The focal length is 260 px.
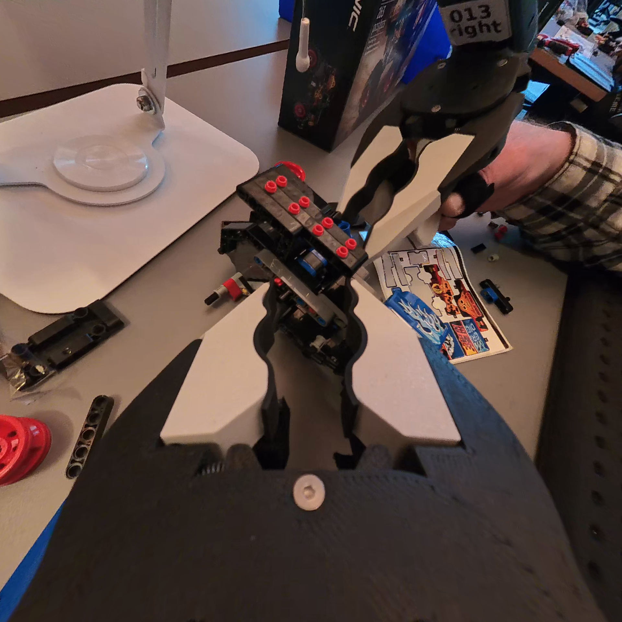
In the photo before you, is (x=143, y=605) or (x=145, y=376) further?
(x=145, y=376)

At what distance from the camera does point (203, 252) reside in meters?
0.21

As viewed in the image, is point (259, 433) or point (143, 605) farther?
point (259, 433)

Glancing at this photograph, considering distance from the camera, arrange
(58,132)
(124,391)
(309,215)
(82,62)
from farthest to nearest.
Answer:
(82,62) → (58,132) → (124,391) → (309,215)

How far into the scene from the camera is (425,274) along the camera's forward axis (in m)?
0.26

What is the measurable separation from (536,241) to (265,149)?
318mm

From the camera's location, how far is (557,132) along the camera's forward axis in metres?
0.21

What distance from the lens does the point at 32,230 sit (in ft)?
0.58

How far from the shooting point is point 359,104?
29.4cm

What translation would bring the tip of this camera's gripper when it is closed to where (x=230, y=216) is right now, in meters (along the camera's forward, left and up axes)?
(0.077, 0.071, 0.067)

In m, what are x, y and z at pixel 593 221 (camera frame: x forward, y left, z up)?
(0.238, -0.258, 0.082)

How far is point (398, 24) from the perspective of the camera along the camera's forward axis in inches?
10.31

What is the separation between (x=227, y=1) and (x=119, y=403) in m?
0.60

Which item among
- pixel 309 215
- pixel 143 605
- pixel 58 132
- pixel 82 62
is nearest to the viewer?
pixel 143 605

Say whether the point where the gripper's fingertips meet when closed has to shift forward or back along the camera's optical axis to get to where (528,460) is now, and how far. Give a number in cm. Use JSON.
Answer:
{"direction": "back", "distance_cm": 9.4}

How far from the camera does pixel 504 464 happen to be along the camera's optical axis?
0.188 ft

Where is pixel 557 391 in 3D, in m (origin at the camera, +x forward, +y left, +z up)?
(0.226, -0.213, -0.070)

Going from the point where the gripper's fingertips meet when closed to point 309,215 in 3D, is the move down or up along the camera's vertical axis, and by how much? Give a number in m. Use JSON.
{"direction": "up", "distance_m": 0.033}

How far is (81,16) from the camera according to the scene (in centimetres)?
30.1

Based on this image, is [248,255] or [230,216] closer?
[248,255]

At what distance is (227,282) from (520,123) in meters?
0.25

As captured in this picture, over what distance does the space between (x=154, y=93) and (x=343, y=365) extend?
277 mm

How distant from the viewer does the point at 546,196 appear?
22.8 centimetres

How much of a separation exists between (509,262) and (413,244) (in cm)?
12.6

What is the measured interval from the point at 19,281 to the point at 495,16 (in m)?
0.32

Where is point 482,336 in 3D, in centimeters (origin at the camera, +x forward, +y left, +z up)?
(24.1, -15.8, -2.3)

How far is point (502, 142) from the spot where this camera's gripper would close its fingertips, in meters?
0.14
